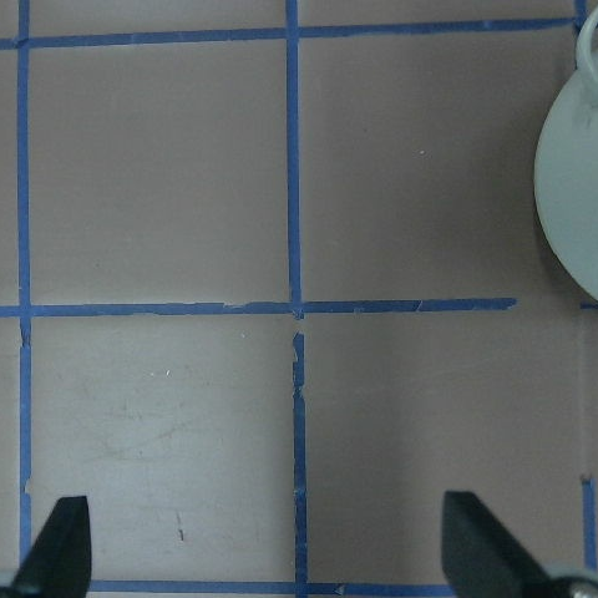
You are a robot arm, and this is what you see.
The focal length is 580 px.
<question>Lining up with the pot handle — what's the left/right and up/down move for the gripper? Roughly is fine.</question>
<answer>271 mm right / 203 mm up.</answer>
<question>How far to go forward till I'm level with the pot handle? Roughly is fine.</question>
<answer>Approximately 294 mm.</answer>
